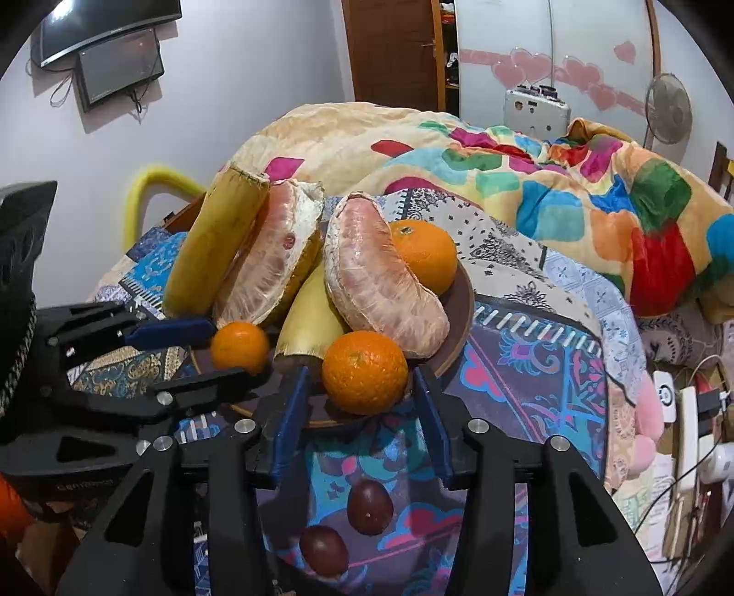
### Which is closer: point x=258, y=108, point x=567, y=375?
Point x=567, y=375.

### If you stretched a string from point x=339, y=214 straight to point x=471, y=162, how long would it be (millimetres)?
Roughly 456mm.

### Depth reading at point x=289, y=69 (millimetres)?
Roughly 1443mm.

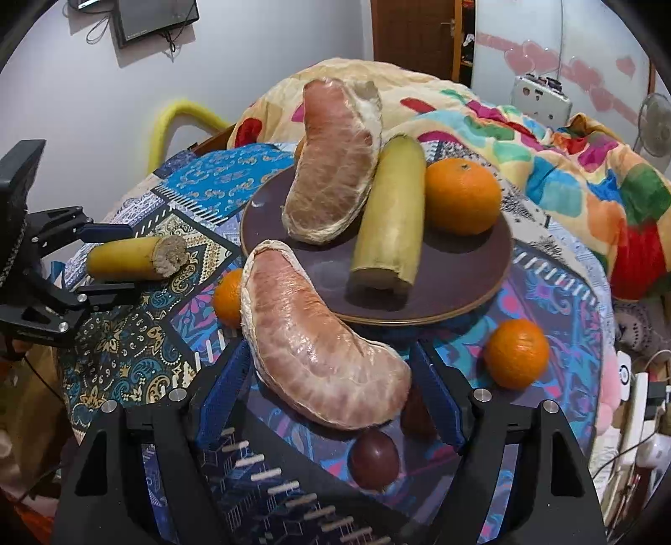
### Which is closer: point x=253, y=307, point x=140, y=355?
Point x=253, y=307.

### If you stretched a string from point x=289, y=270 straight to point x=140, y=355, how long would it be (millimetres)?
Roughly 118mm.

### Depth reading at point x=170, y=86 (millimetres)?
Roughly 794mm.

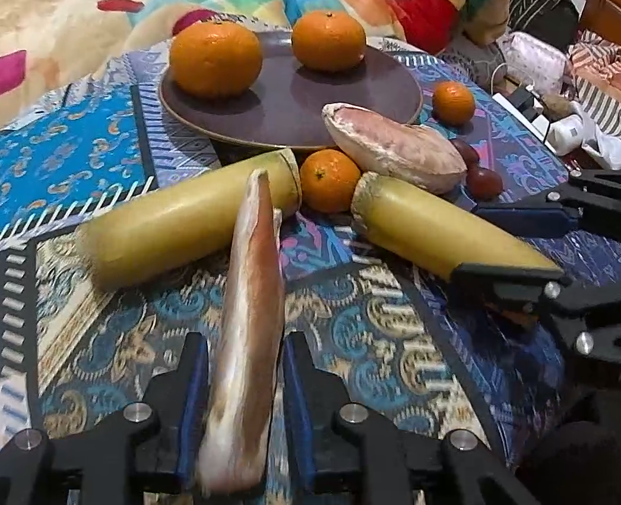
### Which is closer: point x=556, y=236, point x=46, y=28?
Point x=556, y=236.

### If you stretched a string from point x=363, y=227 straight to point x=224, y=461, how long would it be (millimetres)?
Roughly 121mm.

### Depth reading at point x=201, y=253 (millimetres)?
Roughly 159mm.

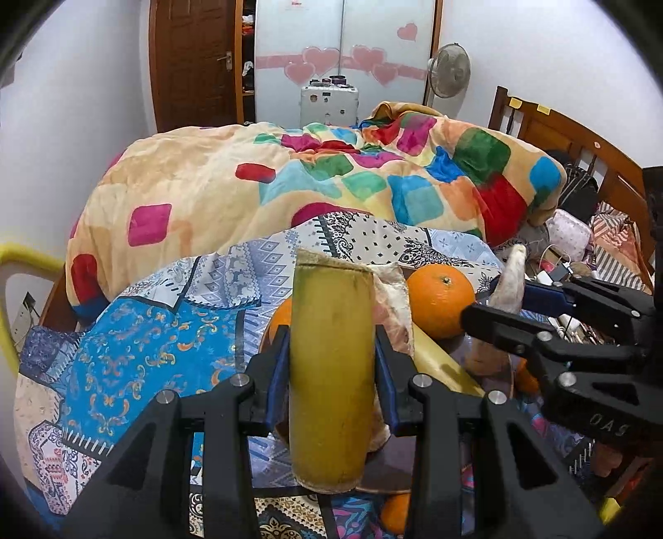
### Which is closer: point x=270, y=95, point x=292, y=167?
Point x=292, y=167.

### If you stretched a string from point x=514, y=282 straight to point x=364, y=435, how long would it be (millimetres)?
Roughly 118mm.

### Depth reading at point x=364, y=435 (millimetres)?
Roughly 90mm.

